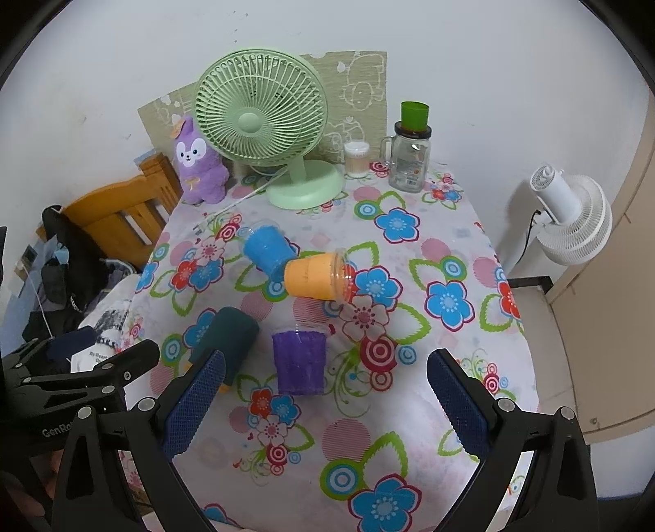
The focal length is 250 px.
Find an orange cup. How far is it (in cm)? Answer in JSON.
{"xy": [317, 276], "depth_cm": 32.4}
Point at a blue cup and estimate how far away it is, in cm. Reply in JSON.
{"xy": [268, 252], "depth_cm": 36.5}
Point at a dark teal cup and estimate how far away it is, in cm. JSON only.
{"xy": [229, 339], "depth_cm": 30.0}
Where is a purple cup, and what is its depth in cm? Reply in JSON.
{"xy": [301, 361], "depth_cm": 26.2}
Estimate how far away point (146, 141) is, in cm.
47.6
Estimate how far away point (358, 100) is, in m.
0.448
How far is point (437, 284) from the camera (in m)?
0.363
